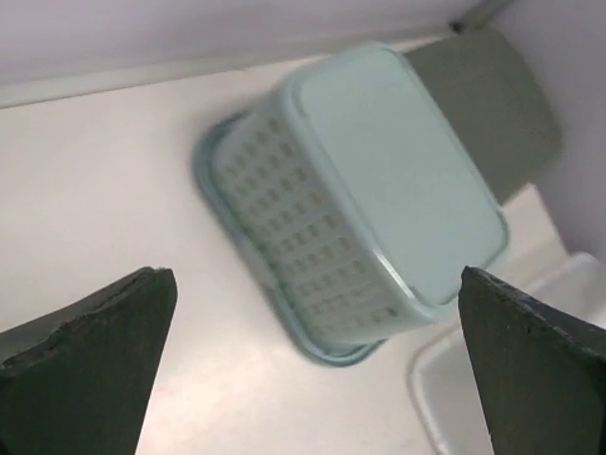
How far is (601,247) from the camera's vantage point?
75.5 cm

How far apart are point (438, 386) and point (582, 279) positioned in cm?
29.6

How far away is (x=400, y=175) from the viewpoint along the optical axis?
40.7 cm

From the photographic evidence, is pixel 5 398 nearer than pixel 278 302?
Yes

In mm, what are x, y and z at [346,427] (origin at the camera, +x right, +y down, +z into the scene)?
(45, 206, 512)

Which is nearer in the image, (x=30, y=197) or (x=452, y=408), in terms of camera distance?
(x=30, y=197)

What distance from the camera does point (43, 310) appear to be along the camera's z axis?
419 mm

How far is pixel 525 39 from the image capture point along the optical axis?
0.748 m

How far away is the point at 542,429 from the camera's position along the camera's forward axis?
0.305ft

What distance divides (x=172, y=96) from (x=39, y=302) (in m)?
0.244

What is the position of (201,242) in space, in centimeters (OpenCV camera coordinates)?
(-10.1, 1.4, 49.7)

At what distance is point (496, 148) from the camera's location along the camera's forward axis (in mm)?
647

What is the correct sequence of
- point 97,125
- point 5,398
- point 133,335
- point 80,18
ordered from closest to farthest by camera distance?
1. point 5,398
2. point 133,335
3. point 80,18
4. point 97,125

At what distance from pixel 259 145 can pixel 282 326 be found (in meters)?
0.192

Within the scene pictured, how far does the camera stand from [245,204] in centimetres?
47.6

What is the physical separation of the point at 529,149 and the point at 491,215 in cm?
29.3

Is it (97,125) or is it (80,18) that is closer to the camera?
(80,18)

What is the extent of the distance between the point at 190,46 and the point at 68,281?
275mm

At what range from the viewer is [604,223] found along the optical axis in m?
0.740

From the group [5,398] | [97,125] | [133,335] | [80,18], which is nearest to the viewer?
[5,398]

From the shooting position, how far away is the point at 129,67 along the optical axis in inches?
20.11

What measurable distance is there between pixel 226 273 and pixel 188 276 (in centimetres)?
3.8

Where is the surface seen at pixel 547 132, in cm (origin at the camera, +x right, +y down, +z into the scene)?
(35.7, -13.9, 71.0)
